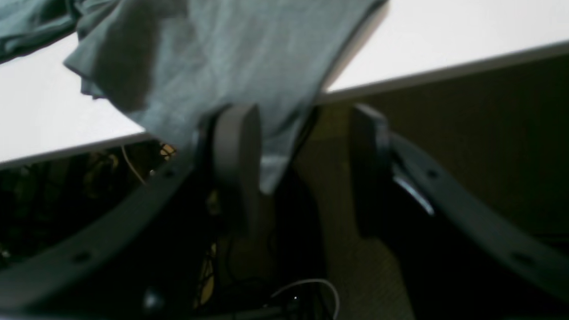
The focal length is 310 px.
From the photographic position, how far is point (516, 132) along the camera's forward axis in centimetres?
71.7

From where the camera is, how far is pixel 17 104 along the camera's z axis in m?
0.201

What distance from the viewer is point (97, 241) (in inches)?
2.42

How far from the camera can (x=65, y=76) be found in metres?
0.195

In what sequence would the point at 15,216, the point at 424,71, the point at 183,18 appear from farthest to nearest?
the point at 15,216 → the point at 183,18 → the point at 424,71

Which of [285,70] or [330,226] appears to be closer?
[285,70]

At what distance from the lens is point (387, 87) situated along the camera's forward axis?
130mm

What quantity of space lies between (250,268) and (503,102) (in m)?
0.756

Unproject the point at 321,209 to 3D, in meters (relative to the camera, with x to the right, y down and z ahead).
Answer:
(0.095, 0.127, 0.809)

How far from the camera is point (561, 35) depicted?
109 mm

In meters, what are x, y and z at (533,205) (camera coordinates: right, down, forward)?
(0.548, 0.099, 0.663)

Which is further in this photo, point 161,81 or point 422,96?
point 422,96

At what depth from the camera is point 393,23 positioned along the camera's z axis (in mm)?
134

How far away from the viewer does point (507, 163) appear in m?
0.703

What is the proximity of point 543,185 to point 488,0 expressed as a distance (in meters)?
0.743

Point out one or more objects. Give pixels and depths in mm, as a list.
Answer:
- T-shirt (205,45): 164 mm

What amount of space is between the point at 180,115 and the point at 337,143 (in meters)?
0.731
